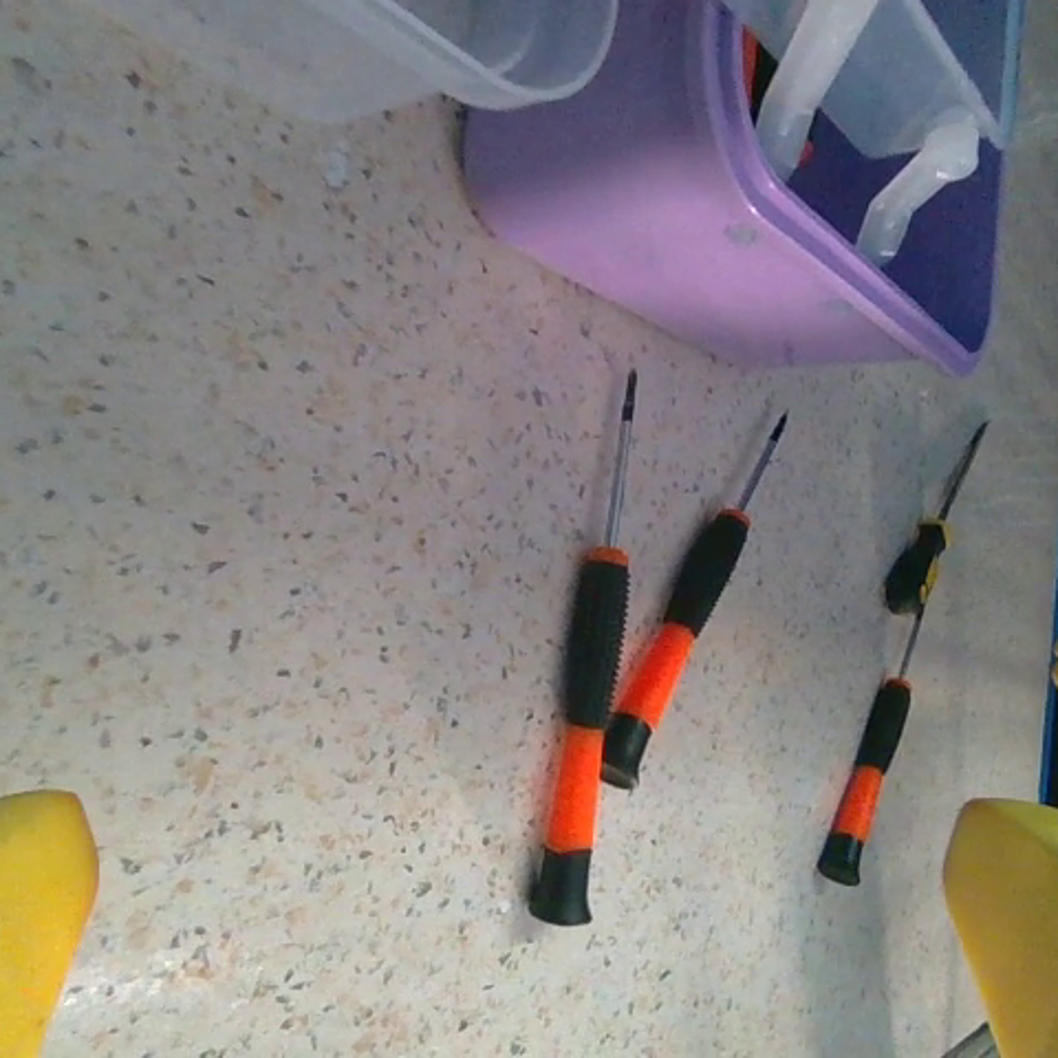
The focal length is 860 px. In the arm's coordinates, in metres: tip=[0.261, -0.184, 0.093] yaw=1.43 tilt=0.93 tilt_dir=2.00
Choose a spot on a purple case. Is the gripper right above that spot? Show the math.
Purple case: pixel (682, 245)
Spot straight below the gripper: (166, 716)
Error right in the image ≈ 0.088 m
Error up in the image ≈ 0.090 m
Image right, in the arm's axes = (cos(yaw), sin(yaw)) = (cos(1.43), sin(1.43)) = (0.140, 0.990)
Image up, in the arm's axes = (-sin(yaw), cos(yaw)) = (-0.990, 0.140)
Move = error right * image right + error up * image up = 0.088 * (0.140, 0.990) + 0.090 * (-0.990, 0.140) = (-0.077, 0.100) m
Goal = tip + move = (0.261, -0.184) + (-0.077, 0.100) = (0.184, -0.084) m
Length of the move = sqrt((-0.077)^2 + 0.100^2) = 0.126 m
Lined up (within 0.02 m)? 0.126 >= 0.02, so no
